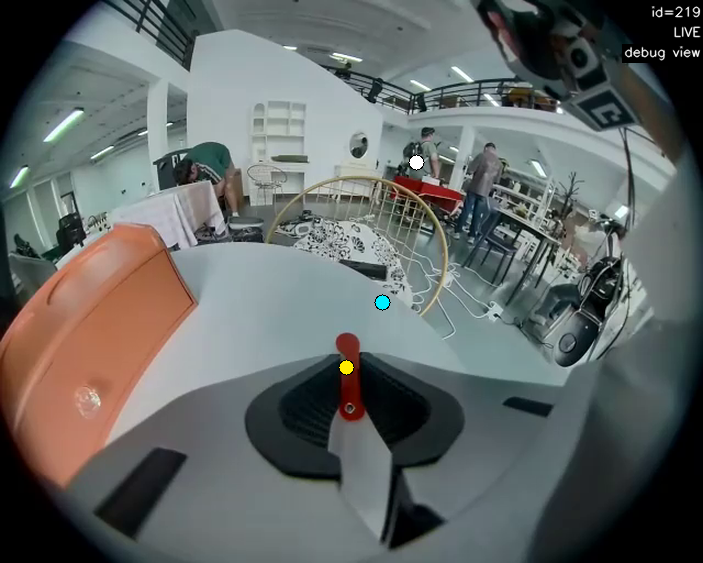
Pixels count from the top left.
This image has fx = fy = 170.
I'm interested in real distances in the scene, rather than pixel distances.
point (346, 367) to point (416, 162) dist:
9.6 ft
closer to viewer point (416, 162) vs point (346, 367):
point (346, 367)
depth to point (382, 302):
0.6 ft
